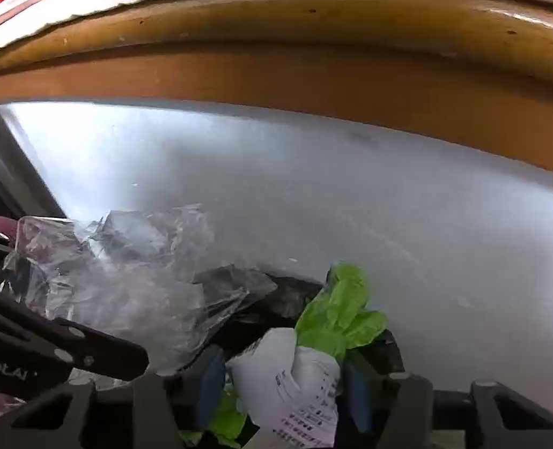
What depth does the camera see pixel [504, 21] at? (Unit: cm) Leave out the unit.
9.0
How far does pixel [124, 135] lie from the point of view of this shot? (Unit: cm) Leave out the unit.
32.2
Determine the distance from pixel [115, 89] to pixel [124, 135]. (Unit: cm) Leave out the unit.
8.7
In this picture, how far from the camera is pixel [444, 300]? (Unit: cm) Leave out the unit.
25.8
Would you say pixel [115, 89] lies more than 10 cm from where the camera is?
yes
